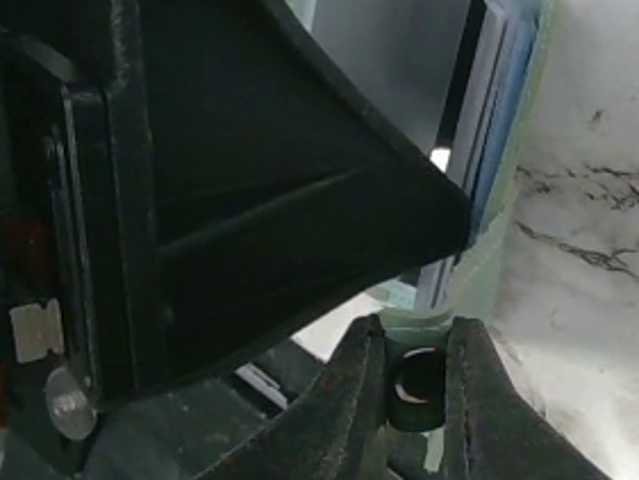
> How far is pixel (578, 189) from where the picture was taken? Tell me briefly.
From the viewpoint of this photo, pixel (578, 189) is 23.4 centimetres away.
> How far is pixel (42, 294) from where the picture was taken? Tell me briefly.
From the viewpoint of this photo, pixel (42, 294) is 13.9 centimetres away.
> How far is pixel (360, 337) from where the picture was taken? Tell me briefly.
From the viewpoint of this photo, pixel (360, 337) is 13.7 centimetres away.
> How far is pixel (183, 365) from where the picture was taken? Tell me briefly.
From the viewpoint of this photo, pixel (183, 365) is 14.4 centimetres away.
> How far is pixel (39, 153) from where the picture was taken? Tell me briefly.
From the viewpoint of this photo, pixel (39, 153) is 13.3 centimetres away.
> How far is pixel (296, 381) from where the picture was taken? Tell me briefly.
From the viewpoint of this photo, pixel (296, 381) is 31.3 centimetres away.
